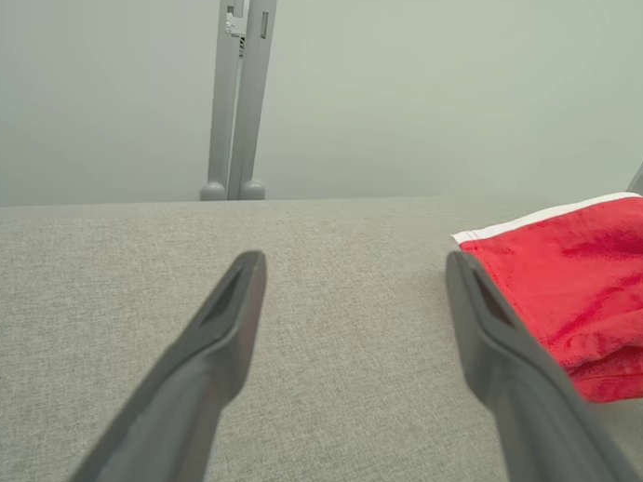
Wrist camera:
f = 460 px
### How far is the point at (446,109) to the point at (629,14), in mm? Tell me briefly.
Straight line: 415 mm.

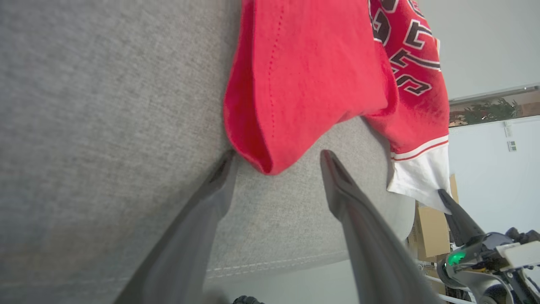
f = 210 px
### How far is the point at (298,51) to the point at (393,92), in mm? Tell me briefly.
Straight line: 159 mm.

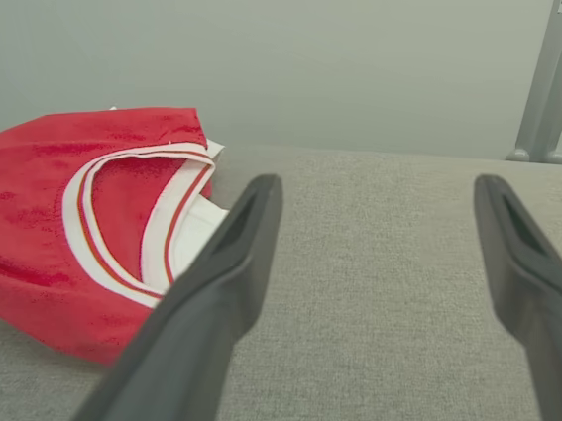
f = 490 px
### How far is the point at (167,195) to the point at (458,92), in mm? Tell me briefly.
Straight line: 533 mm.

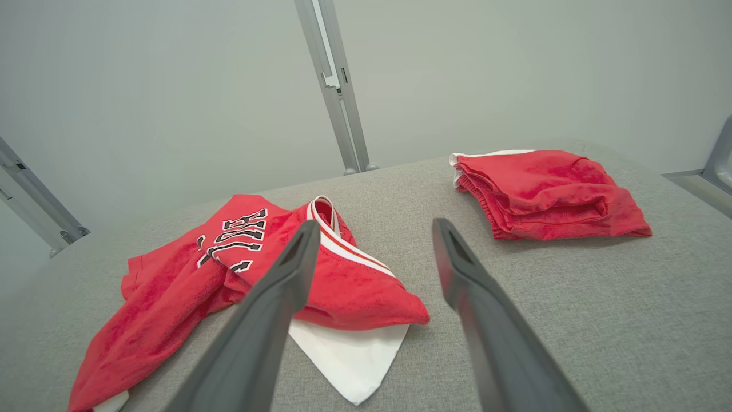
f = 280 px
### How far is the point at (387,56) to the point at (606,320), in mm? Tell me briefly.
Straight line: 637 mm.

